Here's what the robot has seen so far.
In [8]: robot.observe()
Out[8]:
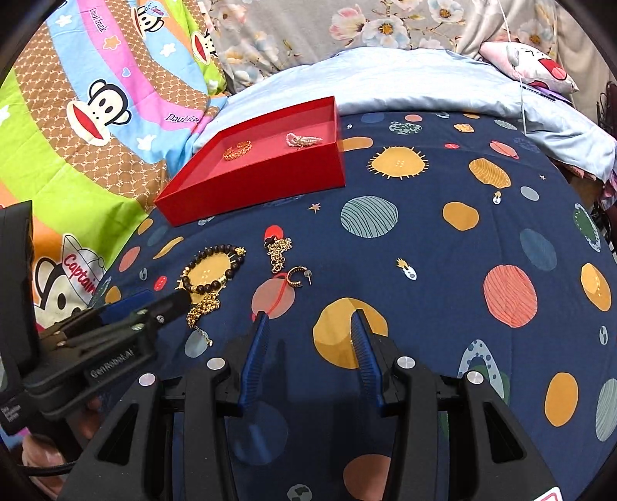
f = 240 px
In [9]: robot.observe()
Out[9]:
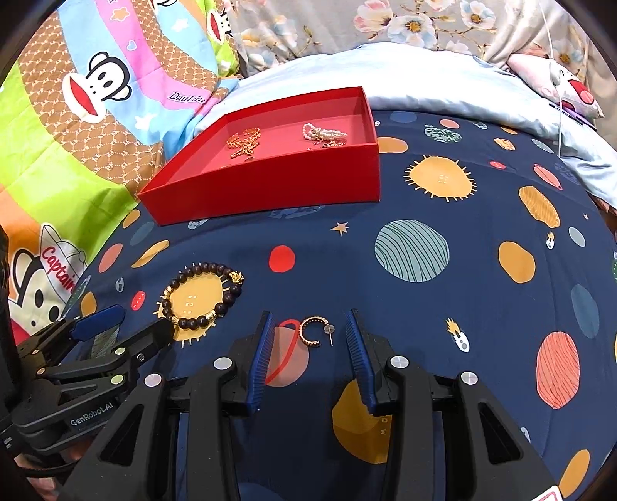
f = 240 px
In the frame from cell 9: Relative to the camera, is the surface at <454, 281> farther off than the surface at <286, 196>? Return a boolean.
false
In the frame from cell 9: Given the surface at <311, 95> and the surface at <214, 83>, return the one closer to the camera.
the surface at <311, 95>
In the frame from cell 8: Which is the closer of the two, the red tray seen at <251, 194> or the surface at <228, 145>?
the red tray seen at <251, 194>
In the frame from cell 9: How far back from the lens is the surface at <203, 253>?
about 18.6cm
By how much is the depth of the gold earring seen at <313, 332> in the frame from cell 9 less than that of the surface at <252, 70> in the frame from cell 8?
79.1cm
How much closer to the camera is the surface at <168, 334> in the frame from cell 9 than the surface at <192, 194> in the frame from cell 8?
11.3cm
